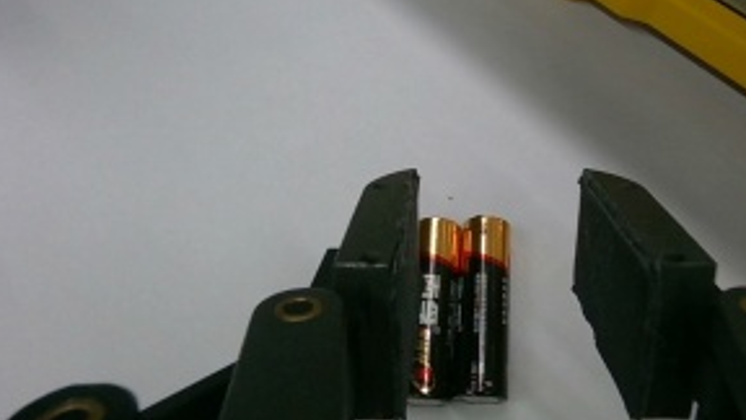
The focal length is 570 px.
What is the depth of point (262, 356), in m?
0.06
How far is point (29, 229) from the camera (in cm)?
16.6
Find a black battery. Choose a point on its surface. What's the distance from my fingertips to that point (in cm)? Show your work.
Where the fingertips would meet: at (496, 214), depth ~ 11.2 cm
Black battery: at (485, 247), depth ~ 15.7 cm
Forward = object depth - fingertip depth = 15.7 - 11.2 = 4.5 cm
Right of the fingertips ~ 0.0 cm
Down from the fingertips ~ 1.2 cm
Distance = sqrt(forward**2 + right**2 + down**2) = sqrt(4.5**2 + 0.0**2 + 1.2**2) = 4.7 cm
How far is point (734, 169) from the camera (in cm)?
18.1
